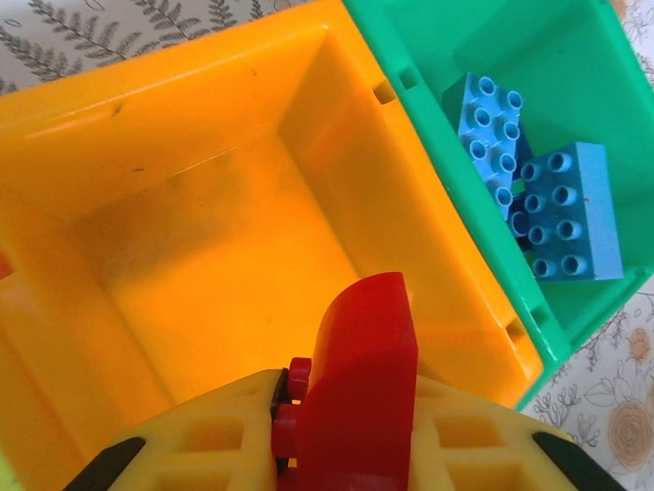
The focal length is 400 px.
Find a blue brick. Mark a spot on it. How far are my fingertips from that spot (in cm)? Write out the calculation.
Where the fingertips would meet: pixel (338, 391), depth: about 9.4 cm
Blue brick: pixel (568, 204), depth: about 18.0 cm
Ahead = object depth - fingertip depth = 18.0 - 9.4 = 8.6 cm
Right of the fingertips: about 10.7 cm
Down from the fingertips: about -5.4 cm
Total distance = sqrt(ahead^2 + right^2 + down^2) = sqrt(8.6^2 + 10.7^2 + (-5.4)^2) = 14.8 cm
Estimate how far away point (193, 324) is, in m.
0.168
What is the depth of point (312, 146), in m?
0.170
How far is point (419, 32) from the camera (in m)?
0.169
